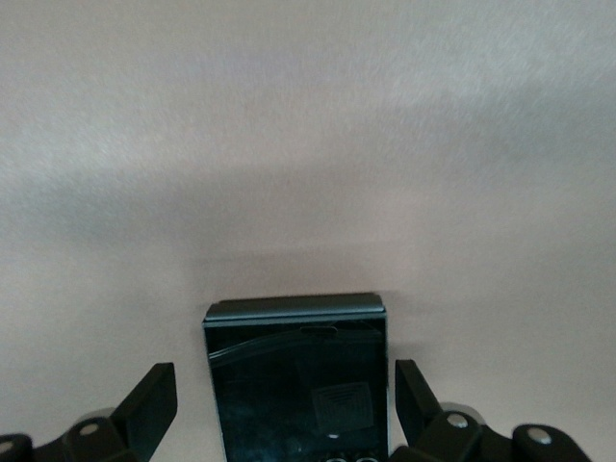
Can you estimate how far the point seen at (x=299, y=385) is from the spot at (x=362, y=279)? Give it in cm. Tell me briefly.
approx 5.0 cm
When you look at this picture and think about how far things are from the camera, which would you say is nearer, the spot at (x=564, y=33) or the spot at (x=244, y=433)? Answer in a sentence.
That's the spot at (x=564, y=33).
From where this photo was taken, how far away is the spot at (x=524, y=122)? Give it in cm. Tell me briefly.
Around 13.9 cm.
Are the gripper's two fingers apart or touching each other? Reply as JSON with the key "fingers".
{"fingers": "apart"}
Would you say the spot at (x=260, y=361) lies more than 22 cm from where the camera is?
No.
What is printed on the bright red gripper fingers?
The gripper fingers are black, not red, and no printing can be seen on them.
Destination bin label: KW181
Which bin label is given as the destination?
The destination bin label is KW181.
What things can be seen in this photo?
A glossy black boxy object, two black gripper fingers with round fasteners, and a plain greyish surface are in view.
